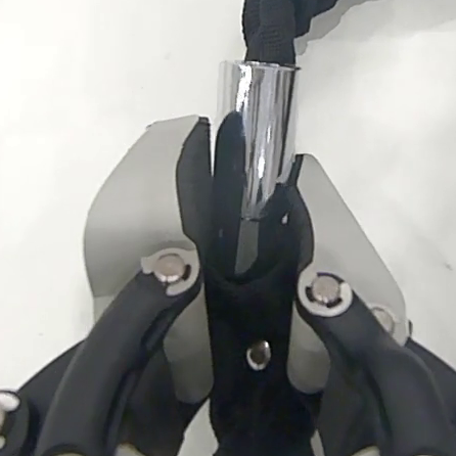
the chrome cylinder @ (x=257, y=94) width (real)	0.02 metres
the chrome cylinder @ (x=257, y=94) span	0.05 metres
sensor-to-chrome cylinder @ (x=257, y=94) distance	0.12 metres
